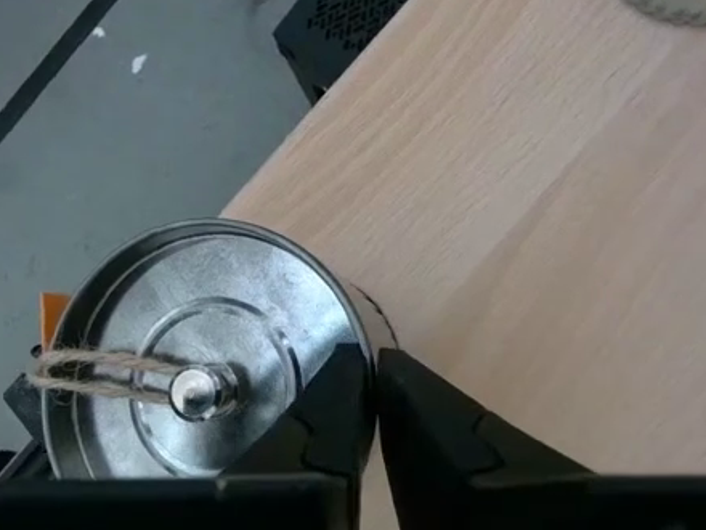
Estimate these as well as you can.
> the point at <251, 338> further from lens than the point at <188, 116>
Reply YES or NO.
NO
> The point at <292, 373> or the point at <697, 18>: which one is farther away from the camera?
point at <697, 18>
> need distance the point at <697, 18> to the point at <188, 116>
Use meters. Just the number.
1.266
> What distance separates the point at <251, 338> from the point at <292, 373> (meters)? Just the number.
0.012
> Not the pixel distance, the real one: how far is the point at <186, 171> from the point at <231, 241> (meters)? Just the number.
1.242
